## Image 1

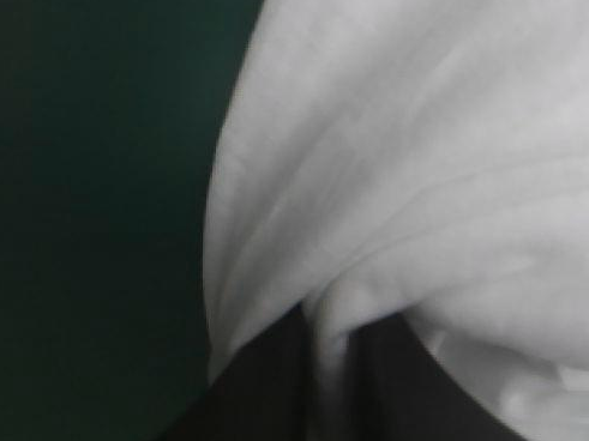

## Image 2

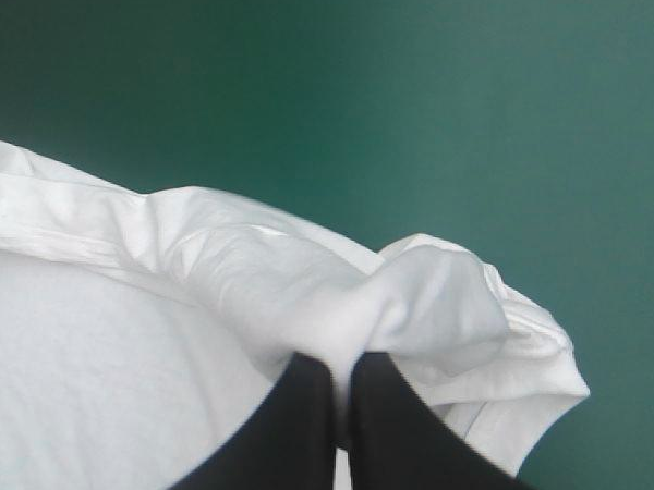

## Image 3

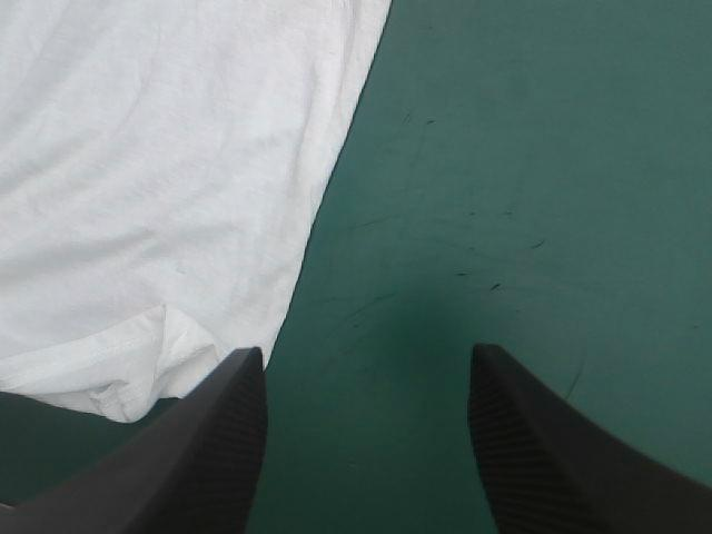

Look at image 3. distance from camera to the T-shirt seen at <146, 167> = 32.6cm
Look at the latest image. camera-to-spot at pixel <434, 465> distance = 29.7cm
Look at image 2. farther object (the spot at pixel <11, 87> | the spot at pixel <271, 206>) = the spot at pixel <11, 87>
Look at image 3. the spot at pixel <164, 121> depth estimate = 32.7cm
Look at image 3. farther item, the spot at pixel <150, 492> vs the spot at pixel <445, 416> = the spot at pixel <445, 416>
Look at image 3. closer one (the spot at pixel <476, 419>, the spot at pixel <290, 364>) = the spot at pixel <476, 419>
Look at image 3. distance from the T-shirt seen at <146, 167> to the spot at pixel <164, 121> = 2.9cm
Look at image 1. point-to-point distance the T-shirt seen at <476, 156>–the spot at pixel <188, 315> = 6.9cm
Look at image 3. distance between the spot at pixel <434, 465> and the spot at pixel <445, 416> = 2.6cm
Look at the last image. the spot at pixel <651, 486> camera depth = 6.8cm
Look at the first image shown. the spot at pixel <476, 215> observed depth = 10.6cm
